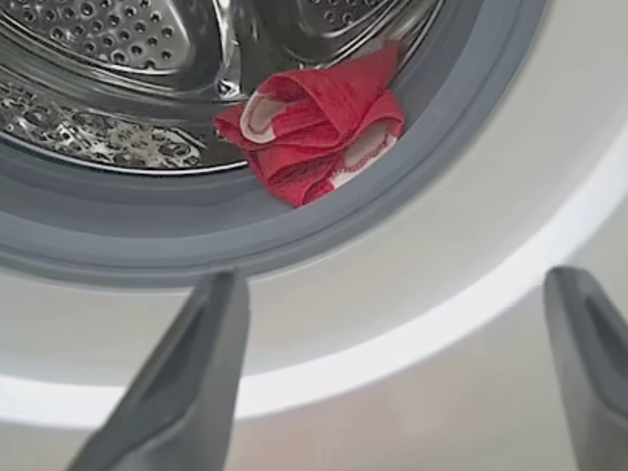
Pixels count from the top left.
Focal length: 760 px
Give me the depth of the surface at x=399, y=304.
It's 0.352 metres away.

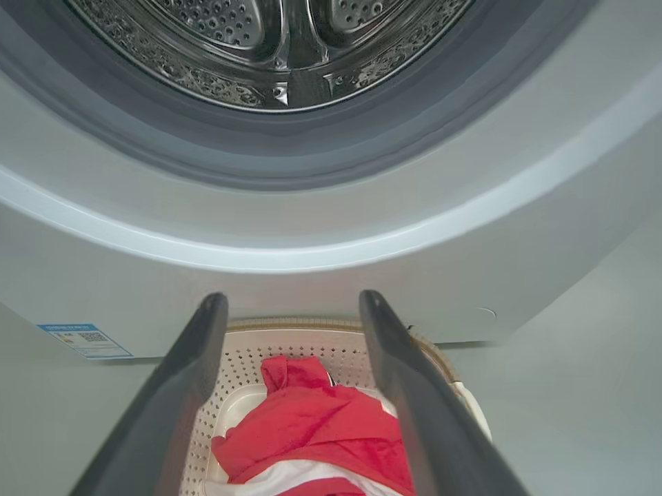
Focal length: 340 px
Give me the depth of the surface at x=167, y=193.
It's 0.208 metres away.

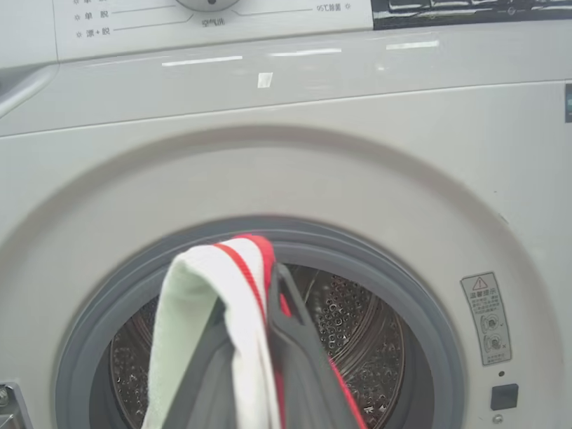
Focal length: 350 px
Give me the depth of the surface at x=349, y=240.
It's 0.220 metres away.

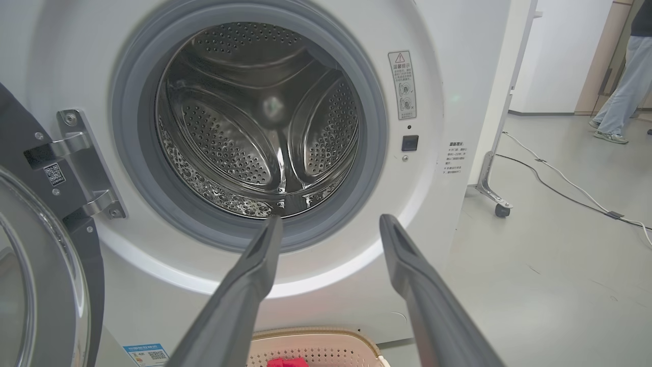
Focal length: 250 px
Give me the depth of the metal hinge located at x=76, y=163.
It's 0.239 metres away.

